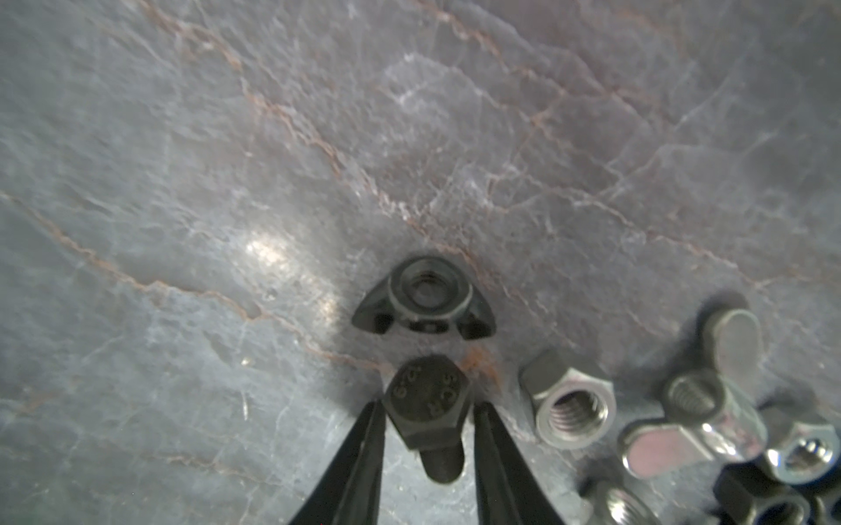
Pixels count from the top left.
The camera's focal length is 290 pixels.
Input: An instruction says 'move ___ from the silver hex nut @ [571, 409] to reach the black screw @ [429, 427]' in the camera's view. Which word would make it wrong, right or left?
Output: Right.
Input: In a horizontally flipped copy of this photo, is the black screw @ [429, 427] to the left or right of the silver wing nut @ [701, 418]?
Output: Right.
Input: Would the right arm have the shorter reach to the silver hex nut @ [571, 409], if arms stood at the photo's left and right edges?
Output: Yes.
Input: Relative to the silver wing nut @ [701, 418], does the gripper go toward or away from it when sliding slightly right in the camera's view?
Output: Toward.
